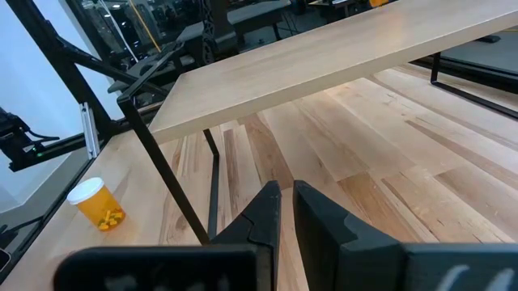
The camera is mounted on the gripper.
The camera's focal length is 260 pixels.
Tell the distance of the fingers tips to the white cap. 33.4cm
